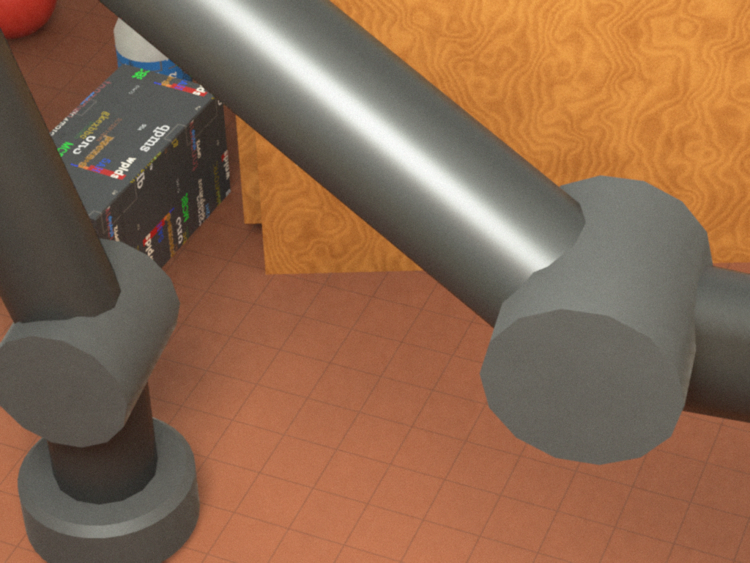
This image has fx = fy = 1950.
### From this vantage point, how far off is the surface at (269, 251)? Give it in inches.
That's 42.1 inches.

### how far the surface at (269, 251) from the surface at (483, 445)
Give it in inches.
Around 7.0 inches.

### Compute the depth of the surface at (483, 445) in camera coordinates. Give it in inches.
Maybe 38.3 inches.

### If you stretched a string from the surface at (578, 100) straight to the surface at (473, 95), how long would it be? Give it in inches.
Best guess: 2.2 inches.

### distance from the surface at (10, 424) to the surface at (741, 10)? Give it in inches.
About 16.7 inches.

